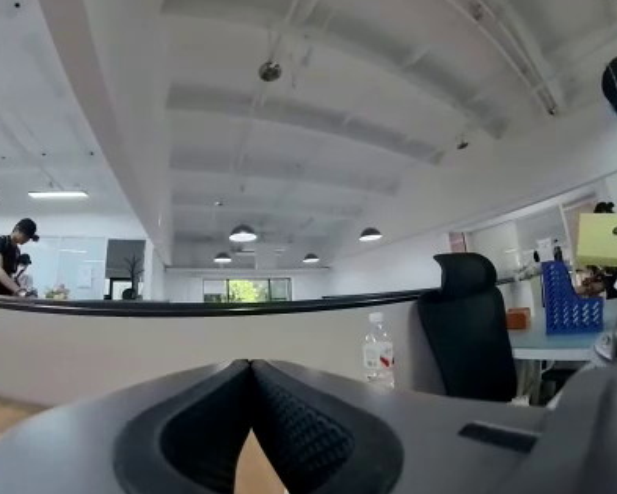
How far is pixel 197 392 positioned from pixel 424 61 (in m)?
3.767

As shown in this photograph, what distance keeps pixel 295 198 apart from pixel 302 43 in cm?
352.1

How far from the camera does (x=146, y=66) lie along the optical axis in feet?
4.734

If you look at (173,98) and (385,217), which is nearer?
(173,98)

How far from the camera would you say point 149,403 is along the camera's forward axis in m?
0.054

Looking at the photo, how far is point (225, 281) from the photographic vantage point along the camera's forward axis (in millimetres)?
5646

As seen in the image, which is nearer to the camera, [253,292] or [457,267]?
[457,267]

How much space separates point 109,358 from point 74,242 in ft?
16.451

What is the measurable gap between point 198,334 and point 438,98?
4188 mm

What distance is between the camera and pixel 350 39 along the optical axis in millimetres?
2177

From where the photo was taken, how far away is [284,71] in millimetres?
2524

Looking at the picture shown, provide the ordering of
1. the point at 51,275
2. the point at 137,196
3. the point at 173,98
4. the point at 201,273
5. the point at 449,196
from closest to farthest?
the point at 137,196 → the point at 173,98 → the point at 51,275 → the point at 449,196 → the point at 201,273

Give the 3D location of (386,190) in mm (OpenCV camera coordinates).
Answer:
(1934, -1355, 5775)

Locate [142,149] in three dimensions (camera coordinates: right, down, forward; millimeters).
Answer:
(-1596, -994, 1854)

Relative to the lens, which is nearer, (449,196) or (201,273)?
(449,196)

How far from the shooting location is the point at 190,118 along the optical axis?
9.304ft

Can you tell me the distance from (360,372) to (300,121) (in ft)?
11.624

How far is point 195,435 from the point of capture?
0.059 meters

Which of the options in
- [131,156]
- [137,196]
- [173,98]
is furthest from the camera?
[173,98]

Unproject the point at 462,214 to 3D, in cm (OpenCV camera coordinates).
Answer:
(316.7, -65.2, 466.3)

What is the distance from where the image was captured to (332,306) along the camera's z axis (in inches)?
27.69

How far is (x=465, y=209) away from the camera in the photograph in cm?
462.8

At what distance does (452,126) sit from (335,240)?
3942mm
